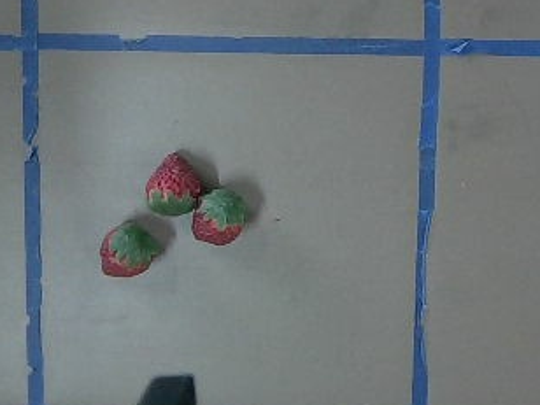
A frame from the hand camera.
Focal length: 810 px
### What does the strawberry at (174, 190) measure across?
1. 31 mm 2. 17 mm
1.

